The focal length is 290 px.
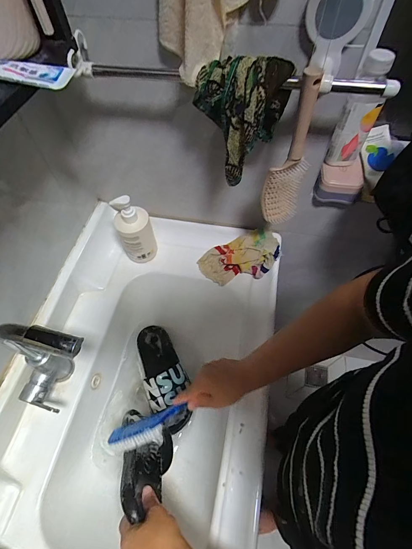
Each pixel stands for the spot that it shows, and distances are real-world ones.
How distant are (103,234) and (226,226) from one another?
0.32 meters

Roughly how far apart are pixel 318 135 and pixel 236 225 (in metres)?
0.29

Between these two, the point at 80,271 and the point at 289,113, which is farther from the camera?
the point at 80,271

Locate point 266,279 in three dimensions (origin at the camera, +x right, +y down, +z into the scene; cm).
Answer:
(14.2, 1.1, 66.8)

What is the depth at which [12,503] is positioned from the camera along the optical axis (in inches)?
19.12

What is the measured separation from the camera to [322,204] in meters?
0.61

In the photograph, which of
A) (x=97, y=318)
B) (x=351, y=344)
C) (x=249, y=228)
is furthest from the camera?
(x=249, y=228)

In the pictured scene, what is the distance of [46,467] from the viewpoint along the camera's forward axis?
0.52 metres

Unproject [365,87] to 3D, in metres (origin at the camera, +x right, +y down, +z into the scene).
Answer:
(0.210, -0.247, 0.378)

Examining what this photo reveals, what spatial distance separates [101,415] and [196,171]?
0.58m

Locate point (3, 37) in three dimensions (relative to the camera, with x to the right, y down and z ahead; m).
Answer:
(-0.230, -0.269, 0.324)

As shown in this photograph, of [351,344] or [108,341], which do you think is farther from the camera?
[108,341]

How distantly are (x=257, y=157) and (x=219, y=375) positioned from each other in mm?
403

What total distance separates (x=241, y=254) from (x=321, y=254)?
24.5cm

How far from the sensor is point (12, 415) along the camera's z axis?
1.708 ft

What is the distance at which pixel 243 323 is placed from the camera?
2.196 ft

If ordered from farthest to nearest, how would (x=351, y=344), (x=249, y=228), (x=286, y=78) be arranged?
(x=249, y=228), (x=351, y=344), (x=286, y=78)

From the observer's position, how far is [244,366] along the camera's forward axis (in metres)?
0.45

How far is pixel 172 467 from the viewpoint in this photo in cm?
59.4

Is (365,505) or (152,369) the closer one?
(365,505)

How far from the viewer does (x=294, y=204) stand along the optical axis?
21.43 inches

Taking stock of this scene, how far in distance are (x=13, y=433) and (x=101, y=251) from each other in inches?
16.16

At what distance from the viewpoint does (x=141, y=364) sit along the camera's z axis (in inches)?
27.04
